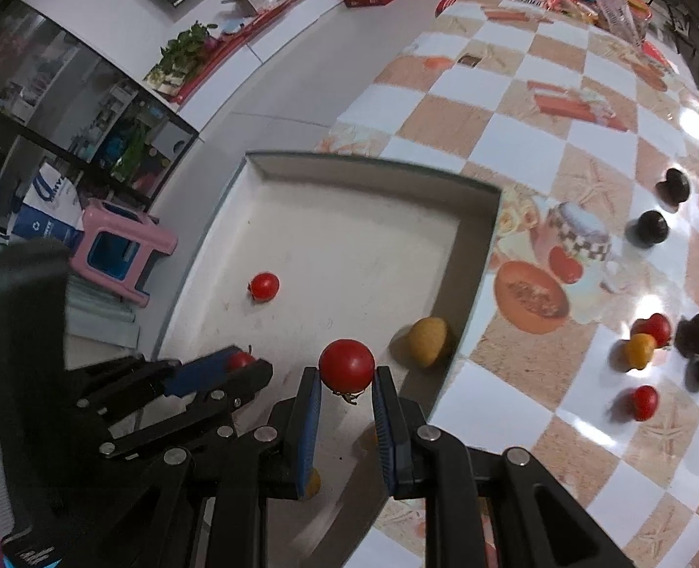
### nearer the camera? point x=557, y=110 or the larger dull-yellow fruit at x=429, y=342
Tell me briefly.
The larger dull-yellow fruit at x=429, y=342 is the nearer one.

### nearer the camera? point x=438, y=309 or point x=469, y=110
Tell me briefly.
Point x=438, y=309 is the nearer one.

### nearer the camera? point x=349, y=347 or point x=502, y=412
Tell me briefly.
Point x=349, y=347 is the nearer one.

